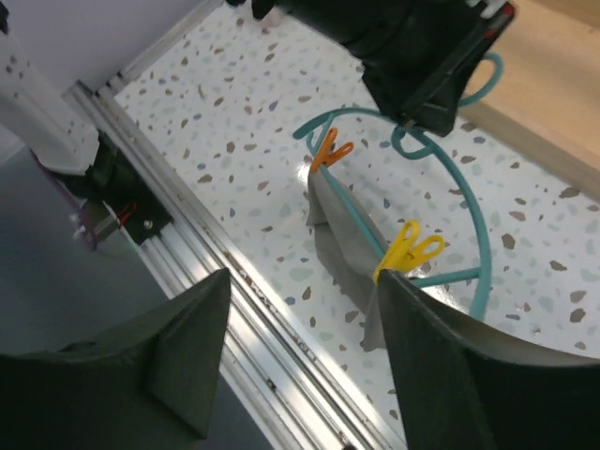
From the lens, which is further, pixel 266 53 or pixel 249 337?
pixel 266 53

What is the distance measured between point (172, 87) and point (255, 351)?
1.621ft

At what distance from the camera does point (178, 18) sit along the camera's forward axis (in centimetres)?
76.0

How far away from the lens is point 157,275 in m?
0.564

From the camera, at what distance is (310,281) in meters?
0.514

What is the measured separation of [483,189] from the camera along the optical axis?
500 millimetres

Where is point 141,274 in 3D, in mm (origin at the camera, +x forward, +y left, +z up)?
(570, 258, -67)

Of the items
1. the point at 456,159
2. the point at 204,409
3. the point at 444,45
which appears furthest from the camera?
the point at 456,159

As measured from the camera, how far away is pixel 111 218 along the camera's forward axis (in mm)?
609

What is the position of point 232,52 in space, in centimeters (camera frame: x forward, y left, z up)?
(66.9, 13.8, 32.4)

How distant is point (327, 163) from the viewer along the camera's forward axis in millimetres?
421

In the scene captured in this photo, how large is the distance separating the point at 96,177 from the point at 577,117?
0.661 m

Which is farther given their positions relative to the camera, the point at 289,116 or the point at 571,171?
the point at 289,116

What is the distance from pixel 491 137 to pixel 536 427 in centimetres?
54.2

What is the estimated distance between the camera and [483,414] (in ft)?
0.204

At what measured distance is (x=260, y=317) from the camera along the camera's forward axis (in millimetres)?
514

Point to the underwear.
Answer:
[339,246]

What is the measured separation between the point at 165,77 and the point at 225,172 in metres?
0.254

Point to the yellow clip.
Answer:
(410, 251)
